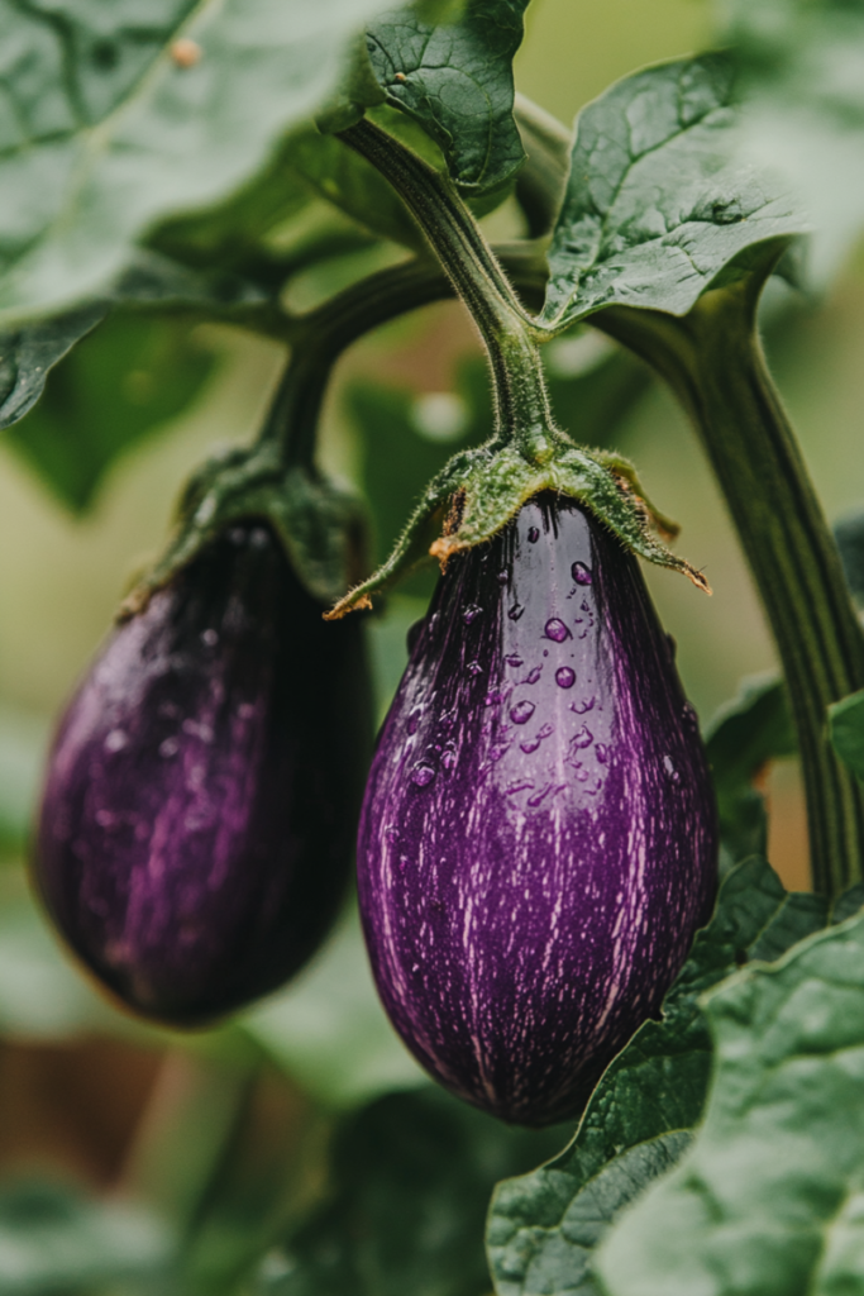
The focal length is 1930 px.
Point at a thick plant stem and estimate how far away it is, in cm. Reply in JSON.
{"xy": [472, 286], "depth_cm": 38.8}
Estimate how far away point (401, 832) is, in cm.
38.9
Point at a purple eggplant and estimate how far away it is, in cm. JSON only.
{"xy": [534, 820], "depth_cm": 37.8}
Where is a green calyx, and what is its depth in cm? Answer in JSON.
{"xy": [501, 499], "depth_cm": 39.0}
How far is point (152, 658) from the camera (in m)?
0.475
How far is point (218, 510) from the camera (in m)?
0.472
